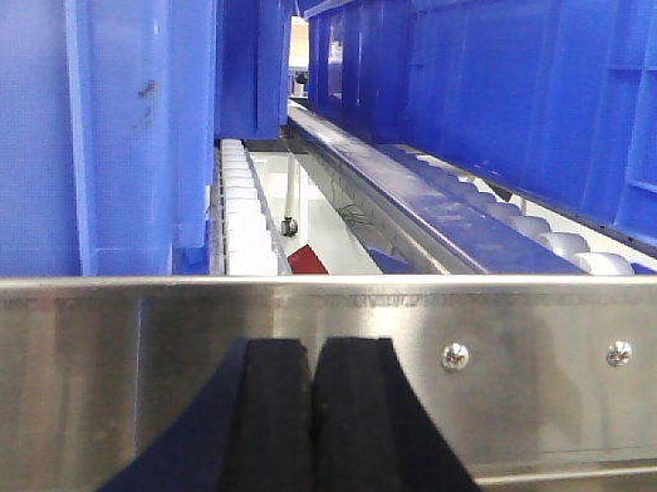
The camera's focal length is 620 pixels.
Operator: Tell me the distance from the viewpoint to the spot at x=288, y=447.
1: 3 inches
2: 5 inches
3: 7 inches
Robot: 1
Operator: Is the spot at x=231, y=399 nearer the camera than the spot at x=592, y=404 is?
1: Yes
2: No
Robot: 1
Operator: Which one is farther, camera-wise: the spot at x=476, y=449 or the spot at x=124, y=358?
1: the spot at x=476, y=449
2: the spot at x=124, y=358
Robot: 1
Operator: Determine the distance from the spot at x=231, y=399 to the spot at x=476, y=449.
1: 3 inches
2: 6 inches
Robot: 2
